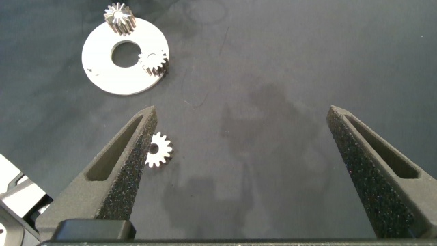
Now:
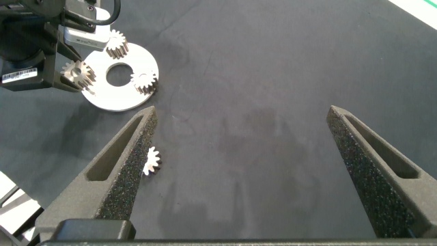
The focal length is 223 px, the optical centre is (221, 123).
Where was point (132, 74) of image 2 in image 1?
[139, 54]
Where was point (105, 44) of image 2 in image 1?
[109, 18]
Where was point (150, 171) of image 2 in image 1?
[161, 162]
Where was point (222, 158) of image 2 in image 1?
[238, 147]
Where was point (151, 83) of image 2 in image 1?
[161, 64]
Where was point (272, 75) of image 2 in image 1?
[295, 56]
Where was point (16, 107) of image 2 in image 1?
[16, 89]
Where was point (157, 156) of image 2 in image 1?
[168, 145]
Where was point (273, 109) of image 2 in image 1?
[295, 94]
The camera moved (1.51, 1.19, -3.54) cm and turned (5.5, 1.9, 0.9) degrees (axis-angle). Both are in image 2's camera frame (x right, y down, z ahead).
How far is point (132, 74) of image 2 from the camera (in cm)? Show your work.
In image 1: (139, 54)
Lens distortion: small
Without the rotation = (139, 54) rotated by (-5.5, -1.9, -0.9) degrees = (132, 77)
Disparity in y = 77 - 74 = 3 px, too small to triangulate
Estimated depth ≈ 39.4 cm
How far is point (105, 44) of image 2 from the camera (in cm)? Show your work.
In image 1: (109, 18)
Lens distortion: small
Without the rotation = (109, 18) rotated by (-5.5, -1.9, -0.9) degrees = (103, 43)
Disparity in x = 103 - 105 = -2 px, too small to triangulate
Estimated depth ≈ 28.4 cm
